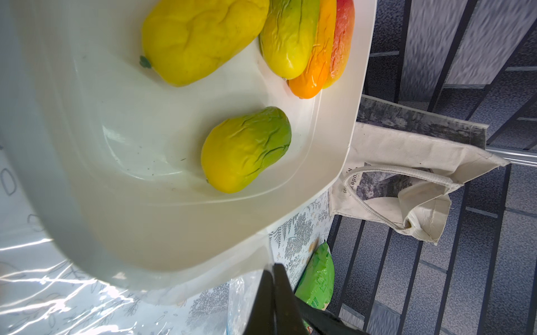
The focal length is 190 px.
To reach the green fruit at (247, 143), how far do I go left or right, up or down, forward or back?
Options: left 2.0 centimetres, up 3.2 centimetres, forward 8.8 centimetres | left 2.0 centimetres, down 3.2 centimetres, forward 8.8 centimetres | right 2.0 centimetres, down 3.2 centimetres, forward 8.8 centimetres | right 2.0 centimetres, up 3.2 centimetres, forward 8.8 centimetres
left 2.0 centimetres, up 3.2 centimetres, forward 8.8 centimetres
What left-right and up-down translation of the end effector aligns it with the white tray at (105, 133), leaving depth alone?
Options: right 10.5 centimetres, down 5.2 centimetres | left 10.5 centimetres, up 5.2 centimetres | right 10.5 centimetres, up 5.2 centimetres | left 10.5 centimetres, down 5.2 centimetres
left 10.5 centimetres, up 5.2 centimetres
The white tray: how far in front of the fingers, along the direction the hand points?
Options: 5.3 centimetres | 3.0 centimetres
5.3 centimetres
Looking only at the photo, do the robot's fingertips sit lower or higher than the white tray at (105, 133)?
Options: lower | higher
lower
